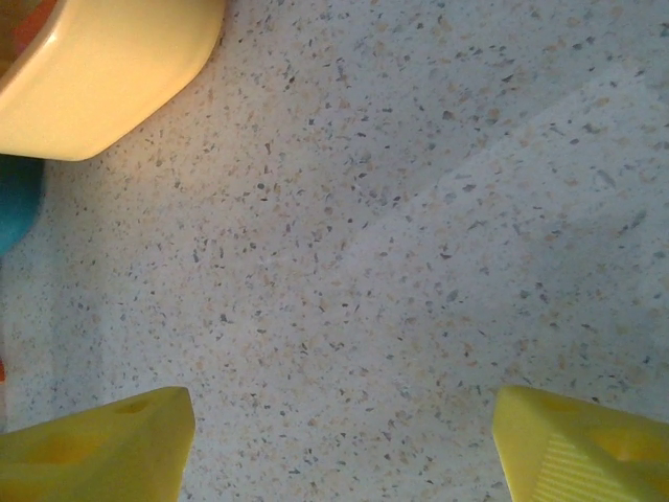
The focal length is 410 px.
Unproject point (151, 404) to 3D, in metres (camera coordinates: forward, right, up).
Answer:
(0.080, -0.036, -0.029)

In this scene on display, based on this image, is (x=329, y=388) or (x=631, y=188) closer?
(x=631, y=188)

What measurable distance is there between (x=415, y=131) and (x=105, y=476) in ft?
0.400

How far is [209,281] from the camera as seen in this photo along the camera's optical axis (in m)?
0.182

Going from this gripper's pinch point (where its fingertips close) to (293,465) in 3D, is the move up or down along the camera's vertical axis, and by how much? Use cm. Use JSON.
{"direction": "down", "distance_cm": 4.8}

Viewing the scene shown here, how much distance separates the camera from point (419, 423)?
134 mm

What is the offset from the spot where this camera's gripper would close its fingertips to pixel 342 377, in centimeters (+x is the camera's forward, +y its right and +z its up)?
(5.6, 0.1, -1.0)

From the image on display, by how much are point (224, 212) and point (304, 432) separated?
3.79 inches

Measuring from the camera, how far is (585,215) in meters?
0.112

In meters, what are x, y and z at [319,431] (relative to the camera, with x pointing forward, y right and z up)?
(0.153, -0.006, -0.066)

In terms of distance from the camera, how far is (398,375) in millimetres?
138

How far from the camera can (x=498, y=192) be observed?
12.3cm

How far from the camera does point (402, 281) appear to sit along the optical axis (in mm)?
138

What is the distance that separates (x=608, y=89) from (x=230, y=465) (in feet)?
0.631

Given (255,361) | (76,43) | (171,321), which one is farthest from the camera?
(171,321)

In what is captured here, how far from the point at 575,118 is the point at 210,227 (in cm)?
14.3

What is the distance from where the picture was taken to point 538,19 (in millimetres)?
118

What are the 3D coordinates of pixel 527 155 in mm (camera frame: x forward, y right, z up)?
(119, 56, 29)

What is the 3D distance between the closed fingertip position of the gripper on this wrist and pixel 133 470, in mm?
43

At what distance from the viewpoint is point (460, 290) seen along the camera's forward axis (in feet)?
0.421

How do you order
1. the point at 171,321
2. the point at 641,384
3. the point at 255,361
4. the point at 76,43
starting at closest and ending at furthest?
1. the point at 641,384
2. the point at 76,43
3. the point at 255,361
4. the point at 171,321

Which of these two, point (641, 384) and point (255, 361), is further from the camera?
point (255, 361)

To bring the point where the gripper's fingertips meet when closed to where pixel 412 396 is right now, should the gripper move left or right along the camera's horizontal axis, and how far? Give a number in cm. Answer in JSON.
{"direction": "right", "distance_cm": 2.4}

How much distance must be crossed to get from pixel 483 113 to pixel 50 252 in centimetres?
25.5

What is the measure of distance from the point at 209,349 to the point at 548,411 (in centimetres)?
14.4

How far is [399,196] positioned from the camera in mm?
138

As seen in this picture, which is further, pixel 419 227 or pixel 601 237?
pixel 419 227
